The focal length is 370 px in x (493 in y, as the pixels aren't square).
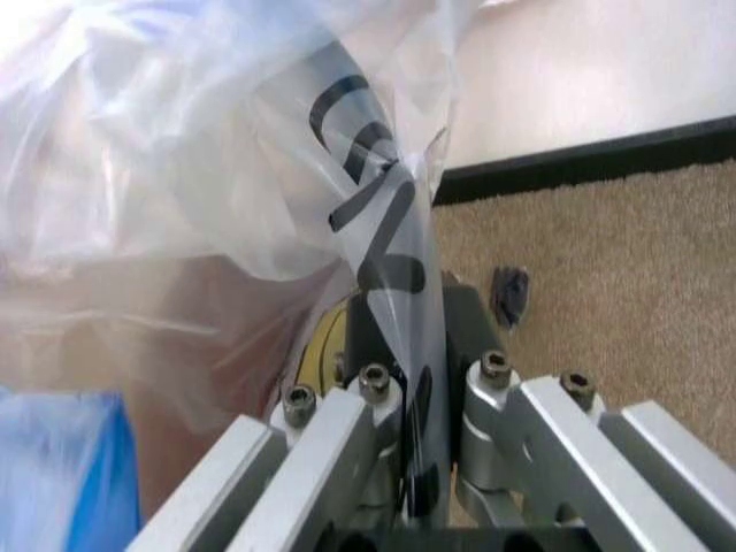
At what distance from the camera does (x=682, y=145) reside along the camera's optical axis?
39.8cm

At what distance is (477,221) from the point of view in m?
0.51

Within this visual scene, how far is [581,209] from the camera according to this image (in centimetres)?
45.3

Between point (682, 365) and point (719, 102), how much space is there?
0.649 feet

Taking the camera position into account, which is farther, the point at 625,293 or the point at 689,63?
the point at 625,293

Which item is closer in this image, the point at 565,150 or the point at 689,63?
the point at 689,63

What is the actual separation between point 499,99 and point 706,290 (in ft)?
0.84

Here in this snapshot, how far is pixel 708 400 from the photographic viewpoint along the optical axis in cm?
34.2

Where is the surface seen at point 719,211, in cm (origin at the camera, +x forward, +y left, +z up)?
(39.2, -38.1, 5.5)

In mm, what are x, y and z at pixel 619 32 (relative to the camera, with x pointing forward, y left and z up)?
(329, -229, 166)

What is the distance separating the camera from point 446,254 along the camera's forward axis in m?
0.51

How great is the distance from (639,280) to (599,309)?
0.05m

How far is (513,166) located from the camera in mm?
463

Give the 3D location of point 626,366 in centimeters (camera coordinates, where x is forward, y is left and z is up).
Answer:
(37.8, -27.0, -6.7)

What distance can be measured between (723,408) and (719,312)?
0.07 meters

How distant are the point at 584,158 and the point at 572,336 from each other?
15.9 centimetres

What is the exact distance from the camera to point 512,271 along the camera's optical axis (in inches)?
18.22

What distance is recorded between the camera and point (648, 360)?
37.2cm

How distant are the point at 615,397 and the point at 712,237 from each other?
0.548ft

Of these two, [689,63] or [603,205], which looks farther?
[603,205]

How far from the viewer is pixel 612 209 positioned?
0.44 meters
